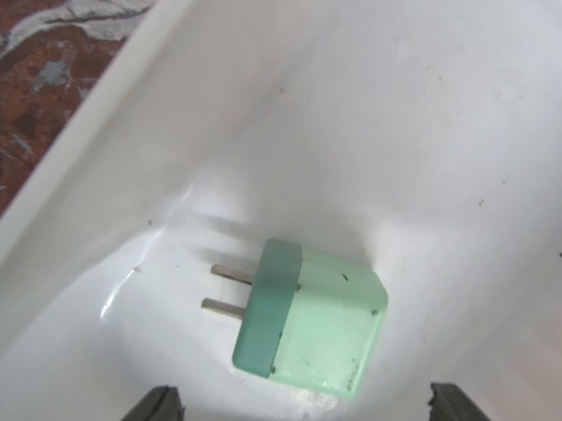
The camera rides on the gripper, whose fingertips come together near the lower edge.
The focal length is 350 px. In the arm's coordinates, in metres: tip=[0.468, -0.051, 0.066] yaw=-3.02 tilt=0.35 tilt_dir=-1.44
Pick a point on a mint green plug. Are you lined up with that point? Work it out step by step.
Mint green plug: pixel (313, 316)
Going straight down, the gripper lands at: (304, 357)
Offset right in the picture ≈ 0.004 m
Offset up in the picture ≈ 0.014 m
Picture right, in the arm's axes = (cos(yaw), sin(yaw)) = (cos(-3.02), sin(-3.02)) = (-0.993, -0.121)
Picture up, in the arm's axes = (-sin(yaw), cos(yaw)) = (0.121, -0.993)
Move = offset right × picture right + offset up × picture up = 0.004 × (-0.993, -0.121) + 0.014 × (0.121, -0.993) = (-0.002, -0.014) m
Target = tip + move = (0.468, -0.051) + (-0.002, -0.014) = (0.466, -0.065) m
Distance to move = √((-0.002)² + (-0.014)²) = 0.014 m
Lined up (within 0.02 m)? 0.014 < 0.02, so yes
